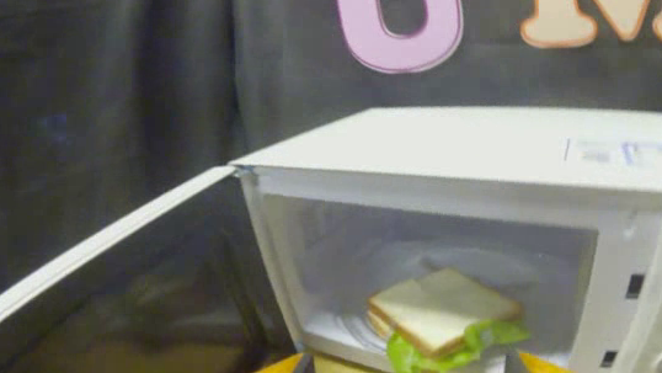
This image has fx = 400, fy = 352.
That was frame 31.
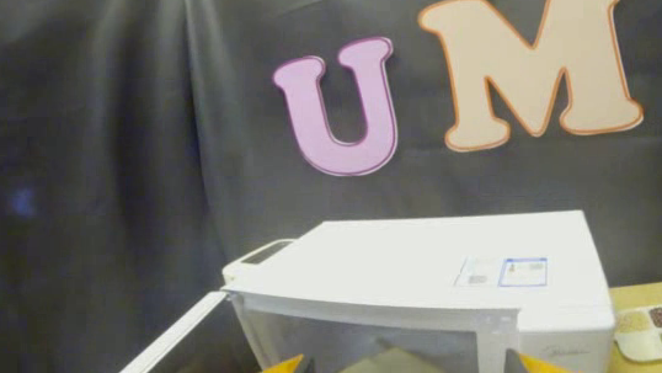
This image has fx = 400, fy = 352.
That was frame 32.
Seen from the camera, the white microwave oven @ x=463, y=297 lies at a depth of 32.7 centimetres.
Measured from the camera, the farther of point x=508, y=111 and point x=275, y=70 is point x=275, y=70.
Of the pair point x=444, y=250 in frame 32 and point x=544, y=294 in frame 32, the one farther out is point x=444, y=250 in frame 32.
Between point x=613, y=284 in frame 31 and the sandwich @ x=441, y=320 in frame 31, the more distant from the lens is the sandwich @ x=441, y=320 in frame 31.
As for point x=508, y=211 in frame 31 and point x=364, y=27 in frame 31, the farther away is point x=364, y=27 in frame 31.
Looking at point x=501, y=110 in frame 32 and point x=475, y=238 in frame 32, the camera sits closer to point x=475, y=238 in frame 32.
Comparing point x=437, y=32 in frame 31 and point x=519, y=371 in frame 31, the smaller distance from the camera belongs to point x=519, y=371 in frame 31.
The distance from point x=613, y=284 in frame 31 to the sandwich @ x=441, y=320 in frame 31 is 16.3 centimetres.
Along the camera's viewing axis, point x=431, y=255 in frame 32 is 44.6 centimetres out.
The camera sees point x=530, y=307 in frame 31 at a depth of 35.6 centimetres.
